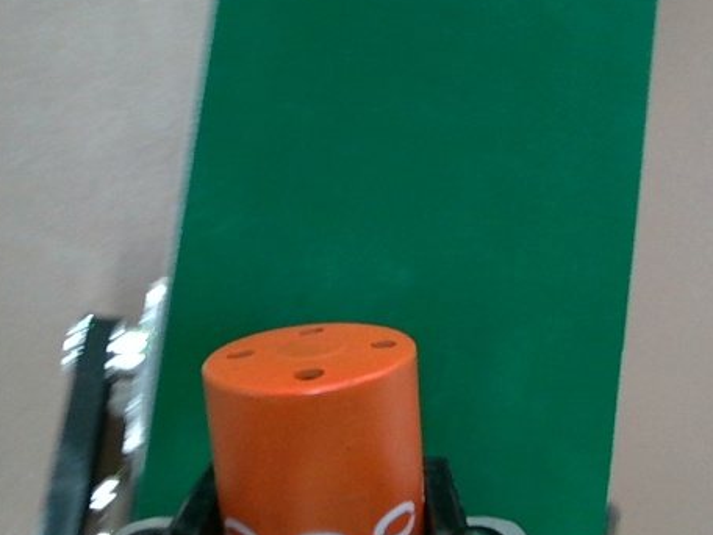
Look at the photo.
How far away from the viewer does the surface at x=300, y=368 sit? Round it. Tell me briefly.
Roughly 5 inches.

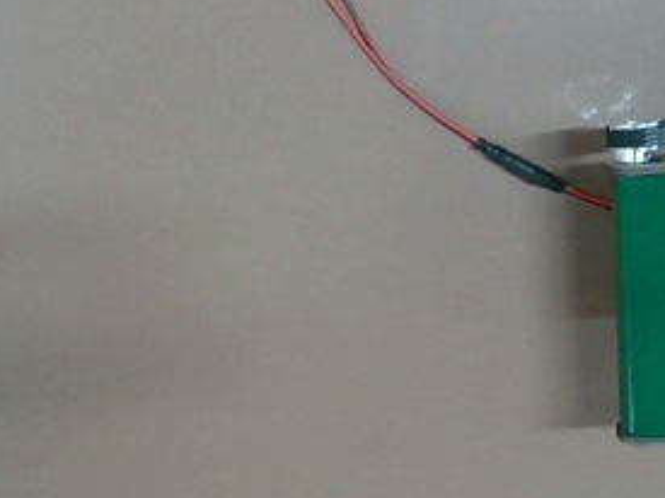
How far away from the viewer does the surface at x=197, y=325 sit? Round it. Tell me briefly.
Roughly 23 inches.

